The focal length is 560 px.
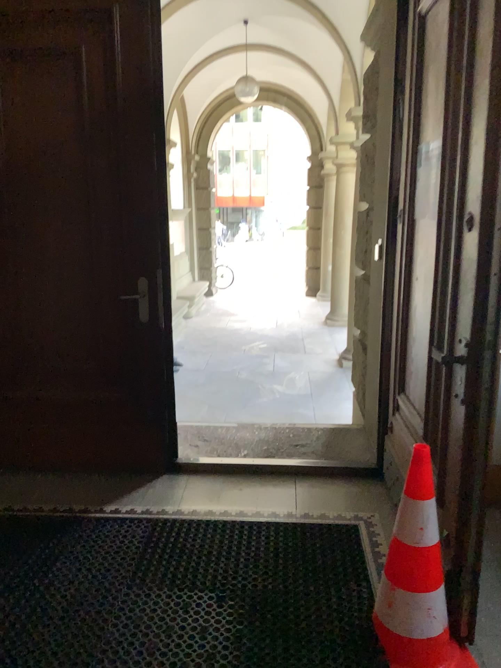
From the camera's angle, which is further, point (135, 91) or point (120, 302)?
point (120, 302)

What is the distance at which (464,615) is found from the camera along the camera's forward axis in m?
1.81

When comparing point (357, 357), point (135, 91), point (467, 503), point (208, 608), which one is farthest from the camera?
point (357, 357)

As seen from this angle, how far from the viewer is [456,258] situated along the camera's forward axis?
70.4 inches

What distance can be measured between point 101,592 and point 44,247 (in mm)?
1751

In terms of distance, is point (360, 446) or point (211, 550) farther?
point (360, 446)

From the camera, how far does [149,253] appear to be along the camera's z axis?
2.93 m

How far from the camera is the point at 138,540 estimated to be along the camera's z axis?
2.54 meters

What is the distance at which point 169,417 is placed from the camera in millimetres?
3205

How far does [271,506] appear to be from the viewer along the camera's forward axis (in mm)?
2820

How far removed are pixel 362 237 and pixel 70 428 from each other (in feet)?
6.64

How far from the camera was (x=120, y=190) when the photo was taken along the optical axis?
289 cm

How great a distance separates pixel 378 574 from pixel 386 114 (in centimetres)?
230

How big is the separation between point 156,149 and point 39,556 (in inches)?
78.8

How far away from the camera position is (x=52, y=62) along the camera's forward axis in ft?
9.14

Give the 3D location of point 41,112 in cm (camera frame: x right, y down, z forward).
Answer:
(-106, -110, 284)

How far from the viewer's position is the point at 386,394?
299 centimetres

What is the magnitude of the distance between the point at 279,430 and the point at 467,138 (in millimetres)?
2453

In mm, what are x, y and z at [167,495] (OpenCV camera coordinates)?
(-436, 895, 2941)

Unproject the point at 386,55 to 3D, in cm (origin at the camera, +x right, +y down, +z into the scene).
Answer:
(71, -142, 290)

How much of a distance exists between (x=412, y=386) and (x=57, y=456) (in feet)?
6.73

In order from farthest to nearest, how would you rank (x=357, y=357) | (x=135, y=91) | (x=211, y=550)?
(x=357, y=357), (x=135, y=91), (x=211, y=550)

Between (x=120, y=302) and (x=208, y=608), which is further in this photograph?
(x=120, y=302)
